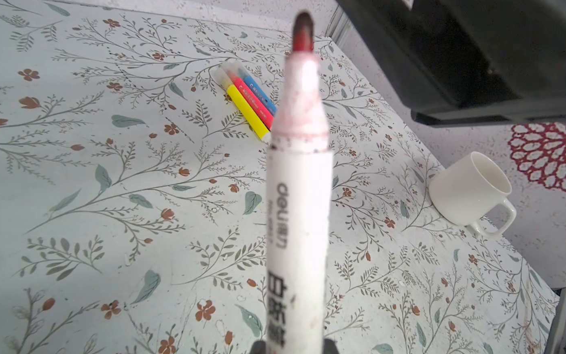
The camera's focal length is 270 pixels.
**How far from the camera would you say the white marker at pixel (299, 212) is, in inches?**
2.3

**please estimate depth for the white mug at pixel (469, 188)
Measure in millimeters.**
411

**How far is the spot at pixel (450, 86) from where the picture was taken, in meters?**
0.082

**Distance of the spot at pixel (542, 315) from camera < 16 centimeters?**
no

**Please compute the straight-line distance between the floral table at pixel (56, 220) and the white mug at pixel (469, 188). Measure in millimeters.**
510

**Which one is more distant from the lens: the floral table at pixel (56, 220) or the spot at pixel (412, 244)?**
spot at pixel (412, 244)

